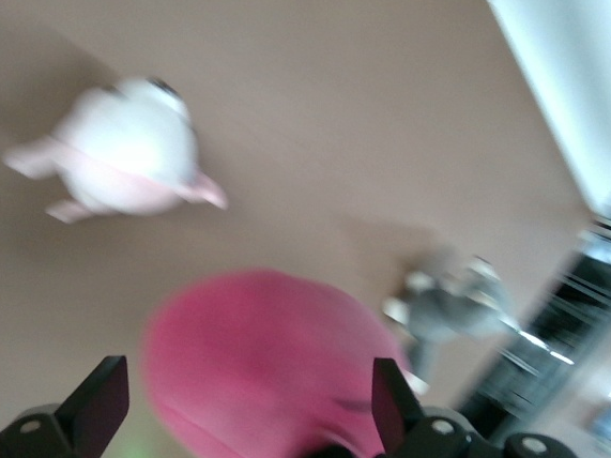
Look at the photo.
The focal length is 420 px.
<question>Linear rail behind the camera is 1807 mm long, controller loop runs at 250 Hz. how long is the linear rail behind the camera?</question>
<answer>The linear rail is 1807 mm long.</answer>
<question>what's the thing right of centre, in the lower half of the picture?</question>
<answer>a grey and white plush animal</answer>
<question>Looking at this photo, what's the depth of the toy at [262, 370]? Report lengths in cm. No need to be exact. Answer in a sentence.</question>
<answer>Relative to the camera, the toy at [262, 370] sits at a depth of 19 centimetres.</answer>
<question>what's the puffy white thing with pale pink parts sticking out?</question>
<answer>It looks like a stuffed toy.</answer>
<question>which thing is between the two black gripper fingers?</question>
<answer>A bright pink, rounded soft-looking object is between the fingers.</answer>
